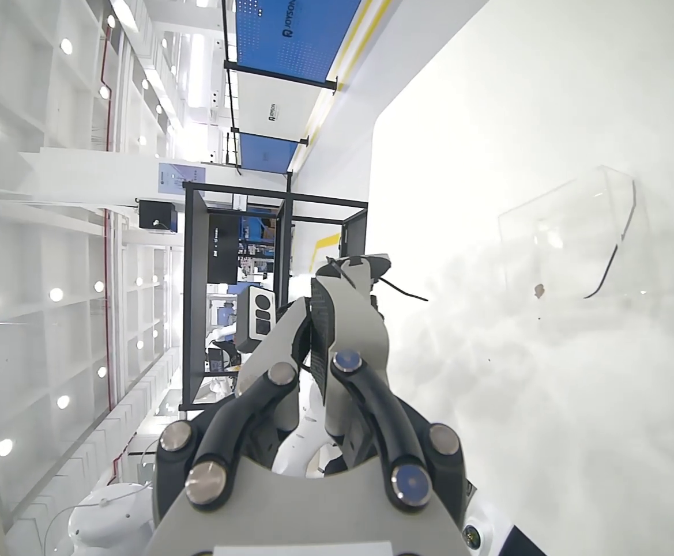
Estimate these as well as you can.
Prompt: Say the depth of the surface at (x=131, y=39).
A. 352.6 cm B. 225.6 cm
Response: A

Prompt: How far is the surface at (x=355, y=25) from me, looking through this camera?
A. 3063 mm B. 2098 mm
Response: B

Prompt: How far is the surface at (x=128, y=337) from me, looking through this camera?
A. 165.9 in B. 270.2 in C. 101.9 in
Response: A

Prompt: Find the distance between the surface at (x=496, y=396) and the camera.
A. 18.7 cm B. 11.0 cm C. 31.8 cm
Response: C

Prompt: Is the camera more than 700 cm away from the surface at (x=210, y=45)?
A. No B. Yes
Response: A

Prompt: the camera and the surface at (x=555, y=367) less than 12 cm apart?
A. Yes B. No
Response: B

